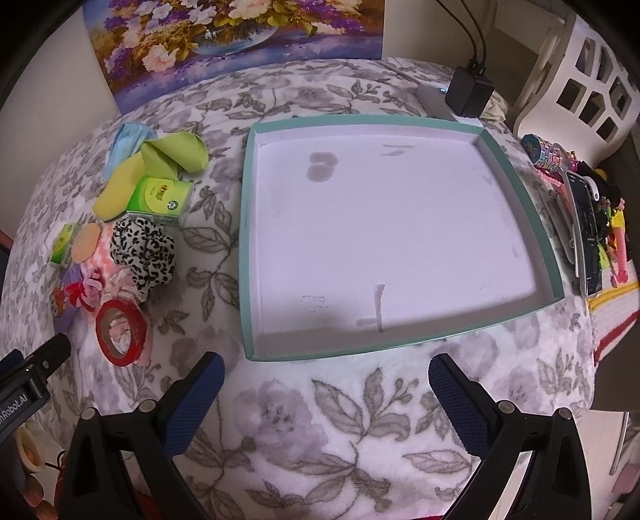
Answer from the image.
Query: From the charger @ [467, 93], how far is the surface at [375, 102], in inches? Leave out the unit.
Result: 5.2
Query: distance from the surface at [496, 191] to the teal tray @ [247, 247], in inches? Leave out the unit.
Result: 10.7
Query: Estimate how far from the lens the teal tray @ [247, 247] is. Measure in inches. Leave out the unit.
Result: 6.9
